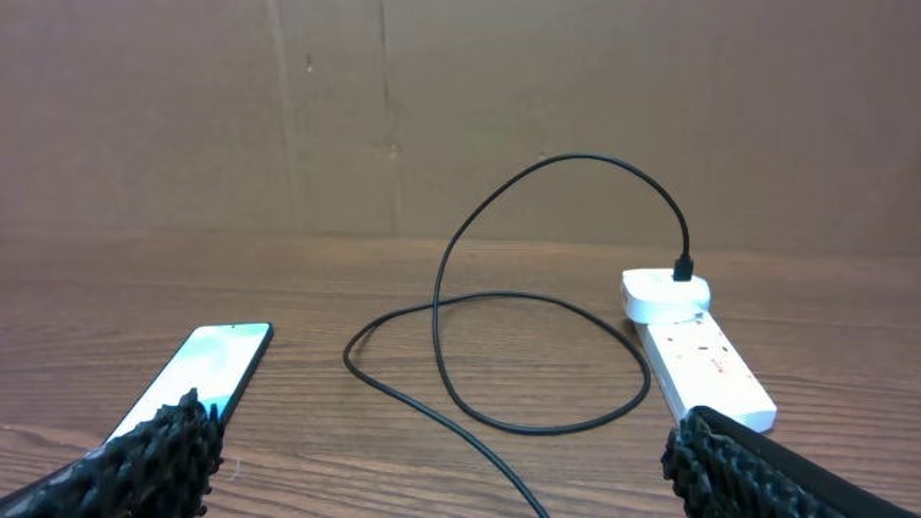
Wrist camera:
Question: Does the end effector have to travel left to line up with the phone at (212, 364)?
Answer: yes

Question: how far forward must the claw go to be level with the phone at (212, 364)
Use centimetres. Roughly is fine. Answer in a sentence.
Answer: The along-axis distance from the fingertips to the phone at (212, 364) works out to 25 centimetres.

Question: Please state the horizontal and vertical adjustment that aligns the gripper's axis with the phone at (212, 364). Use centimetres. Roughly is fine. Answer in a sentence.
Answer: The sideways and vertical offset from the gripper's axis to the phone at (212, 364) is 21 centimetres left and 18 centimetres down.

